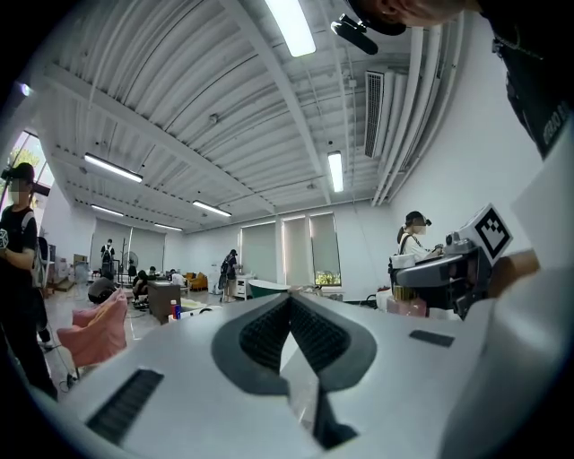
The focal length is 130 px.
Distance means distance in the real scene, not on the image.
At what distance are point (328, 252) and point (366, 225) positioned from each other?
127.1cm

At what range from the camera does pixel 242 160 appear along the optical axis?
82.77 inches

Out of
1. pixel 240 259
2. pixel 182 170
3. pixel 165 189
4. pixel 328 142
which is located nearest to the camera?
pixel 328 142

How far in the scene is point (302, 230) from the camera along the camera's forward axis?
4107mm

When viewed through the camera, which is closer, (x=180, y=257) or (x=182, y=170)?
(x=182, y=170)

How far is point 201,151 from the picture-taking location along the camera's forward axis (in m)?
1.75

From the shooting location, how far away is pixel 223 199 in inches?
134.58

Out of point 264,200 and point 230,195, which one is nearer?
point 230,195

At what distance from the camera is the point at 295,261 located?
4.02 meters

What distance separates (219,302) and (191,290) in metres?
1.97

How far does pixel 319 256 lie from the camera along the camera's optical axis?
12.424 feet

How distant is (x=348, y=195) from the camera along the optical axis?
336.9cm

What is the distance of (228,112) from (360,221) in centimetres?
365.9

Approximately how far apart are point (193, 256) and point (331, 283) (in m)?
5.59

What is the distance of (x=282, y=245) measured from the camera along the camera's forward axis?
417.5 centimetres

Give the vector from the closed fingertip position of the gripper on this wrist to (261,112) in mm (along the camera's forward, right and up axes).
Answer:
(1184, -311, 1444)

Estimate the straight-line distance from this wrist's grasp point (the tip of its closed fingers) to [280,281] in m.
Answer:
4.16

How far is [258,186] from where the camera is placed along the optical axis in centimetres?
299.9

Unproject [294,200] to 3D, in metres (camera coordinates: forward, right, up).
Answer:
(3.779, 0.217, 0.825)

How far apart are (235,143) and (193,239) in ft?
17.05

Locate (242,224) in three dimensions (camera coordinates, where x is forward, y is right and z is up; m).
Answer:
(4.728, -1.599, 0.171)

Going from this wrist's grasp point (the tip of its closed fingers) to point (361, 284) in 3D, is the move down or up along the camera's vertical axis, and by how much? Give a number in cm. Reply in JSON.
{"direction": "down", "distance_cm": 137.6}

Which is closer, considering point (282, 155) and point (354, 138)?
point (354, 138)

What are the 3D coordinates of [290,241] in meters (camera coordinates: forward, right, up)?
(4.210, 0.099, -0.387)

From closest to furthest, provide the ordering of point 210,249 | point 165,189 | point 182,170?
point 182,170 < point 165,189 < point 210,249

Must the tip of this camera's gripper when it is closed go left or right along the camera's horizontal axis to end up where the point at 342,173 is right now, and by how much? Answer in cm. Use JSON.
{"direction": "right", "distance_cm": 89.4}

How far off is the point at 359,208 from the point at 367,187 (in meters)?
0.63
